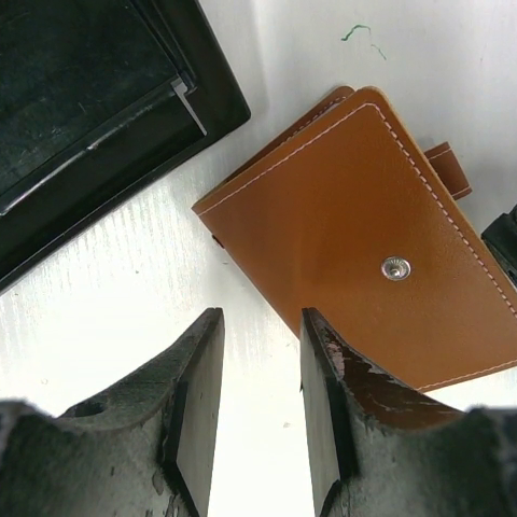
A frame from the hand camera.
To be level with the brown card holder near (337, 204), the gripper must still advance 0.018 m.
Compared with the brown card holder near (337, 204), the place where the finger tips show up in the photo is lower.
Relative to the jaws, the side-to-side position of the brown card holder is 0.023 m right.
